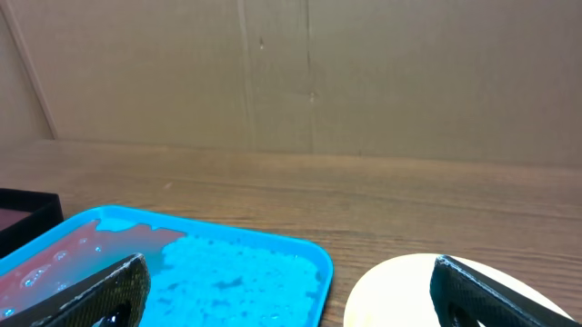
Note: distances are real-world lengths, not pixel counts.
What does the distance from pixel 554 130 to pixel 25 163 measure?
1138 mm

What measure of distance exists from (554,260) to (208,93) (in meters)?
0.65

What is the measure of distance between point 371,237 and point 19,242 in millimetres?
485

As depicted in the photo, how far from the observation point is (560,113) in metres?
0.48

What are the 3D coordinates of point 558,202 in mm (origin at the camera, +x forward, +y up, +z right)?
(420, -57, 389)

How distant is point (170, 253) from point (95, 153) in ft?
1.77

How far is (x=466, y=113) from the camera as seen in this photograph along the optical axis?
20.61 inches

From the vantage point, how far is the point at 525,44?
1.494 feet

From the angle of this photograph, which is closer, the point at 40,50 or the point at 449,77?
the point at 449,77

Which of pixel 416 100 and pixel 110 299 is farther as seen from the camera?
pixel 416 100

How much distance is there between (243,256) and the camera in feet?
1.21

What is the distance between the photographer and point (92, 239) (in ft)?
1.39

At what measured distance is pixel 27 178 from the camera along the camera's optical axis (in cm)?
65.0

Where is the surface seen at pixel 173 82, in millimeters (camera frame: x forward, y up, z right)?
(695, 190, -272)

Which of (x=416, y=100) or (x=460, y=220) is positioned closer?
(x=460, y=220)

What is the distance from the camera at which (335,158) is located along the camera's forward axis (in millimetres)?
619

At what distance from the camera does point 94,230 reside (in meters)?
0.44

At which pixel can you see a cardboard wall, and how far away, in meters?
(291, 74), 0.598 meters
